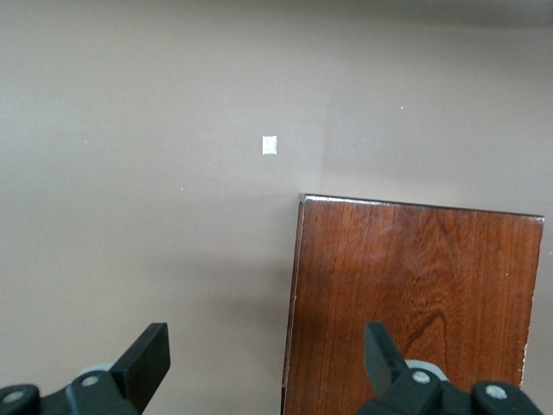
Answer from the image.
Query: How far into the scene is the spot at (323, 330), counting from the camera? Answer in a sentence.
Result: I'd estimate 36.0 cm.
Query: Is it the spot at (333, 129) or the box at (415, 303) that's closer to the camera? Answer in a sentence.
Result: It's the box at (415, 303).
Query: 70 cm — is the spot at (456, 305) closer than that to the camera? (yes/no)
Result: Yes
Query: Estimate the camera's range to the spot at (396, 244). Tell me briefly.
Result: About 35.5 cm from the camera.
